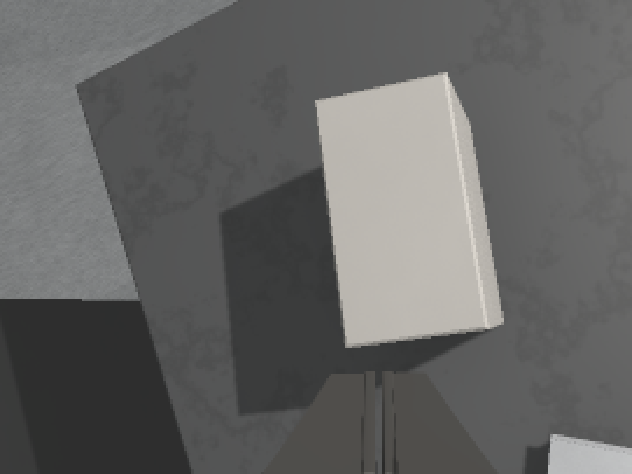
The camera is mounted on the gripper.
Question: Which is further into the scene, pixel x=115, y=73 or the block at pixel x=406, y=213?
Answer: Pixel x=115, y=73.

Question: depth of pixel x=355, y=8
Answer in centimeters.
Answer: Roughly 36.2cm.

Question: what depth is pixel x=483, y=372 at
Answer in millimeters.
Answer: About 326mm.

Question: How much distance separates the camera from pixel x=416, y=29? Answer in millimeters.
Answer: 350mm, roughly.

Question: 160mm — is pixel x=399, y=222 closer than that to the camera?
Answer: no

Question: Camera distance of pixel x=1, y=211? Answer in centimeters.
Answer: Estimated at 125.3cm.

